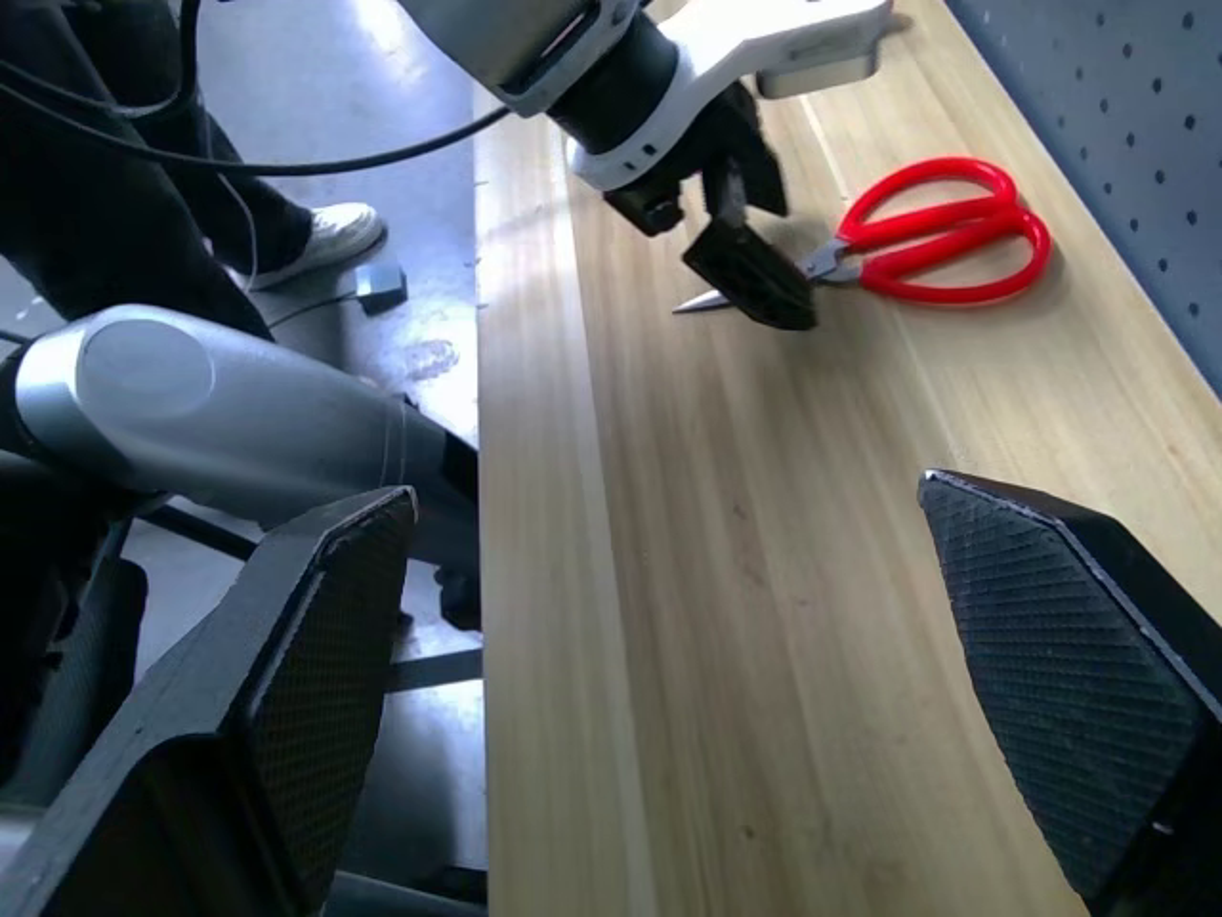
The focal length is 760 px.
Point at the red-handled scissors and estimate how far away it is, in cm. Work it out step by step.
Location: (961, 228)
Edge pixels: (849, 211), (1050, 252)
Size in the image = √((1050 - 849)² + (252 - 211)²) = 205 px
True size ≈ 8.6 cm
Depth = focal length × true size / size in the image = 760 × 8.6 / 205 = 31.9 cm
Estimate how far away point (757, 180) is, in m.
0.310
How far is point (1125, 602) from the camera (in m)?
0.065
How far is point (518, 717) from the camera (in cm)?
26.9
